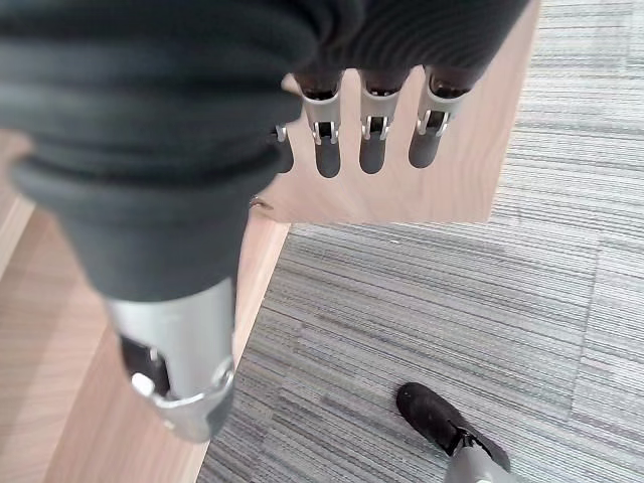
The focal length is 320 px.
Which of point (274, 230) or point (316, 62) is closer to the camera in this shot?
point (316, 62)

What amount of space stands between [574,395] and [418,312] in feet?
0.818

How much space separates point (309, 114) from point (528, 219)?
0.583 metres

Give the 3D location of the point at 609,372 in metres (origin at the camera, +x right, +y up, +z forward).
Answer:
(0.452, -0.173, 0.471)

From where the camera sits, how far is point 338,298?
0.650 metres

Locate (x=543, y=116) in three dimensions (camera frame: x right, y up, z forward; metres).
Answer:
(0.466, 0.277, 0.626)

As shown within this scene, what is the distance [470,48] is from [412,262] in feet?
1.884

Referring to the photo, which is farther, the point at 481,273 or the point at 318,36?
the point at 481,273

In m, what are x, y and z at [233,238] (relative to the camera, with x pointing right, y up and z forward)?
(-0.015, 0.004, 0.066)

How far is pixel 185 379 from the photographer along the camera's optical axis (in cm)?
7.7

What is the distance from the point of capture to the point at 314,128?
158 millimetres

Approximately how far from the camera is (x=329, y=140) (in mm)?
166

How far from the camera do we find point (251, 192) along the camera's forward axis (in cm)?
6.3

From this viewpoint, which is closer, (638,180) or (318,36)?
(318,36)

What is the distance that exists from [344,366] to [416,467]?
0.619 ft

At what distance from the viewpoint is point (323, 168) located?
0.629 feet

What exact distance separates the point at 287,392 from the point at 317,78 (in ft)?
1.969

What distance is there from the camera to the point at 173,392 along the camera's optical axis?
0.255 feet

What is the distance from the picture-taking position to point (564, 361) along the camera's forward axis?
1.622 feet

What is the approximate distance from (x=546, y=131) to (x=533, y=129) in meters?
0.022

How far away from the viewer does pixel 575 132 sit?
1.949 feet
